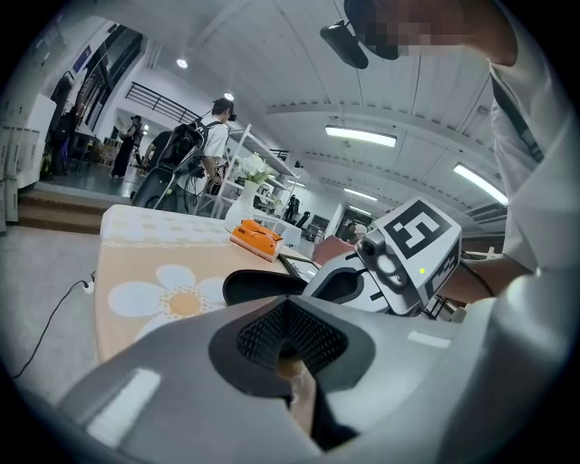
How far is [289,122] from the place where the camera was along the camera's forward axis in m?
2.75

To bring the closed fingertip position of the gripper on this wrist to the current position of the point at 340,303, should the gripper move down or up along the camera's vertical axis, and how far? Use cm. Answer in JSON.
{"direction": "down", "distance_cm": 2.9}

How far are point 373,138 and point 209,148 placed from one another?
227.0 cm

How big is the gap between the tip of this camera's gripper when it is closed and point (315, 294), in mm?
65

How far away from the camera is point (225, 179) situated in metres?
1.92

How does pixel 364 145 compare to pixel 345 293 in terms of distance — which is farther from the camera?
pixel 364 145

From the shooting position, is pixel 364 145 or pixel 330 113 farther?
pixel 364 145

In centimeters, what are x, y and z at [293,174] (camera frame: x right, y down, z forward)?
(18.3, -140.6, 335.0)

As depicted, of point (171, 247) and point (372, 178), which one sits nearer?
point (171, 247)

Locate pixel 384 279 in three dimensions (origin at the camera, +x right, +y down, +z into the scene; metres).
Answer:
(0.102, 0.052, 0.119)

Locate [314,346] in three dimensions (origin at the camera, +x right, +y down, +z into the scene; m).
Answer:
(0.018, 0.074, 0.069)

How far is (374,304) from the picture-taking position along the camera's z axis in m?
0.11

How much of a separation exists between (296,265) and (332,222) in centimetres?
433.8

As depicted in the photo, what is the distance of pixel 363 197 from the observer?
420.7 centimetres

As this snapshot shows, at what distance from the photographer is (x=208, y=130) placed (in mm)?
868

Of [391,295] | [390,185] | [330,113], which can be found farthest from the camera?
[390,185]

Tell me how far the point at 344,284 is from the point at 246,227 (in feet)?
1.11

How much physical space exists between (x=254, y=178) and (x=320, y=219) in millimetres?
4370

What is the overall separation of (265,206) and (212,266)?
3.23 meters

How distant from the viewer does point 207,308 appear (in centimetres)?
15.7

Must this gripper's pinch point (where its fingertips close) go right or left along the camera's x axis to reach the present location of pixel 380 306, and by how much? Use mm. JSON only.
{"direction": "right", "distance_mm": 85}

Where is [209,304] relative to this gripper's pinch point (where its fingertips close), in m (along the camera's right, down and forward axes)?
(-0.116, 0.054, 0.056)

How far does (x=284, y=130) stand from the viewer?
3066 mm

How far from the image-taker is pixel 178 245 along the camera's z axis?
26.1 cm

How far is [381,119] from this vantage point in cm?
140.6

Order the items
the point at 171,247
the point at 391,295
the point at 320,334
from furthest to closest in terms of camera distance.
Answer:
the point at 171,247 → the point at 391,295 → the point at 320,334

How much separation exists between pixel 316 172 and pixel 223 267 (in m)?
5.01
